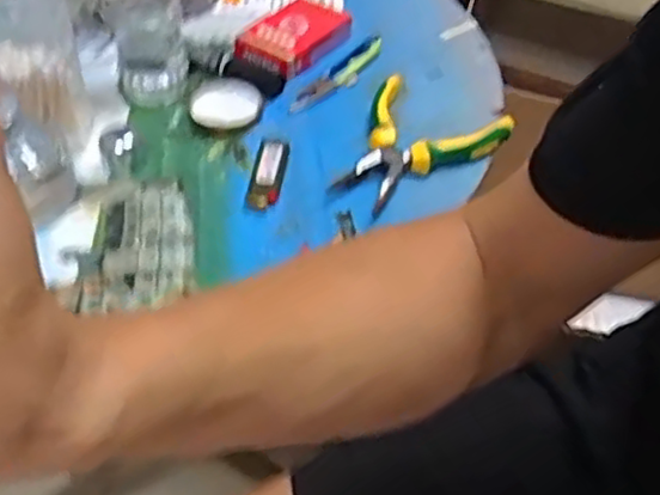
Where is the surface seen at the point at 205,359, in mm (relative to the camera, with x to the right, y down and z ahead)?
(-37, 33, 237)

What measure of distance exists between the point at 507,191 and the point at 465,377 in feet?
0.28

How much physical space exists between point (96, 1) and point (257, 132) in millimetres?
202

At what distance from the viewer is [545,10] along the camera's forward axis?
169.8 centimetres

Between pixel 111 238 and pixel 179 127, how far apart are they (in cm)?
11.8

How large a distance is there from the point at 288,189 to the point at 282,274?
0.23 meters

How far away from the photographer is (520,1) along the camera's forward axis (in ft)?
5.77

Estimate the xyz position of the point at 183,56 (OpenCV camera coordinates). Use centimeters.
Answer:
(-11.5, -15.0, 62.7)

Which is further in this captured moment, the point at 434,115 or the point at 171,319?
the point at 434,115

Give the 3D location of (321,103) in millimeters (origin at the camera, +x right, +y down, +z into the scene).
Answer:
(-7, -112, 617)

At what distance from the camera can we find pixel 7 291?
6.40 inches

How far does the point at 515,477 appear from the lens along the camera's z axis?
541 mm

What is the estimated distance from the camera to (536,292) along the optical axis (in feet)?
1.16

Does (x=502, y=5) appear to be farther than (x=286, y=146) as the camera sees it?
Yes

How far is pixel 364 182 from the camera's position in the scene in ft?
1.76

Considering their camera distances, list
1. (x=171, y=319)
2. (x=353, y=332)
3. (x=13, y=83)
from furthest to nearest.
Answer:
(x=13, y=83)
(x=353, y=332)
(x=171, y=319)

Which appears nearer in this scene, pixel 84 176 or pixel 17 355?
pixel 17 355

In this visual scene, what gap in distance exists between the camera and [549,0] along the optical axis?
172.0 centimetres

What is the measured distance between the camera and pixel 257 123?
0.59 metres

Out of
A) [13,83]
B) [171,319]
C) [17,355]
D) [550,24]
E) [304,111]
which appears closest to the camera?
[17,355]

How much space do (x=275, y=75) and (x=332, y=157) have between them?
0.321 ft

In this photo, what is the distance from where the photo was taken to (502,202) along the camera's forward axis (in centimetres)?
36.1

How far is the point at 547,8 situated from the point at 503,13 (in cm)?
9.6
